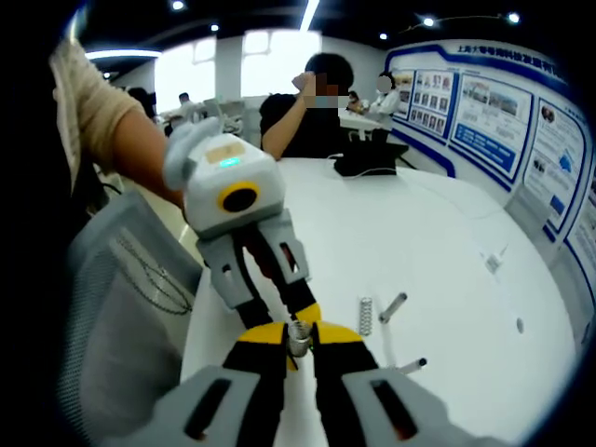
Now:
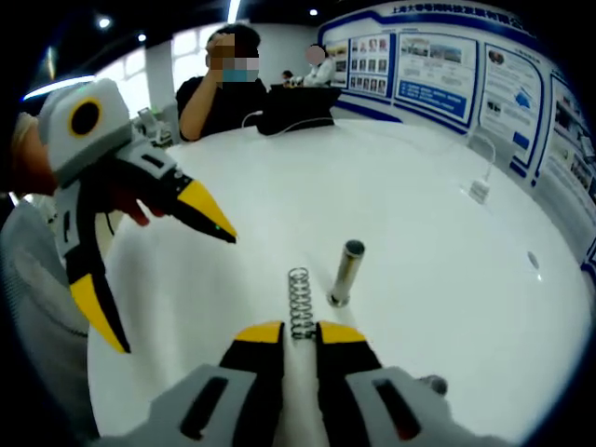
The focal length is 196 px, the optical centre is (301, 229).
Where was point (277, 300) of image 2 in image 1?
[352, 313]
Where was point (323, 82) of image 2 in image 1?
[387, 113]
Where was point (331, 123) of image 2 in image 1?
[394, 173]
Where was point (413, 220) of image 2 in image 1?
[437, 279]
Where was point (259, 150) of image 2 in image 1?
[337, 189]
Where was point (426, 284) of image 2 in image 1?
[432, 322]
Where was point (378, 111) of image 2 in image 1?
[433, 150]
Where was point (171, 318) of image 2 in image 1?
[283, 313]
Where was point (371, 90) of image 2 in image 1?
[429, 127]
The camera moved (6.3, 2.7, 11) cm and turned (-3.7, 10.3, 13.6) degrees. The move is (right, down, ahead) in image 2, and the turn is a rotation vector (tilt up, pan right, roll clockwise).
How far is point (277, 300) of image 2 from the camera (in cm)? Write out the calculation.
Match in image 1: (352, 313)
Lens distortion: too large to triangulate
Depth ~ 13.7 cm
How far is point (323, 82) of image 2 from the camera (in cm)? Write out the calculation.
Match in image 1: (387, 113)
Lens distortion: too large to triangulate
Depth ~ 177.5 cm
